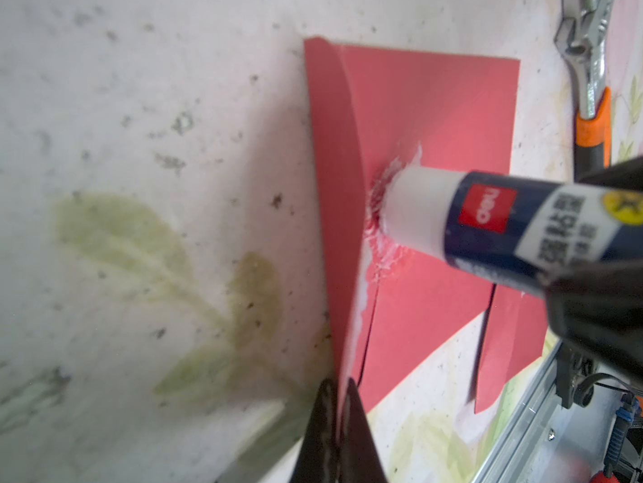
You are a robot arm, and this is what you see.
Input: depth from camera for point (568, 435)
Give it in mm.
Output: 324mm.
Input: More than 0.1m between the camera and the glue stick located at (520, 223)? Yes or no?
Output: No.
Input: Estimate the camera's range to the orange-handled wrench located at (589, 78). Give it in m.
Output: 0.153m.
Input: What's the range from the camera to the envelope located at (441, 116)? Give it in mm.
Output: 102mm.
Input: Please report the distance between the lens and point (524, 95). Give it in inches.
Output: 5.3in.
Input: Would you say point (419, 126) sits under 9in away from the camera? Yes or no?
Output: Yes.
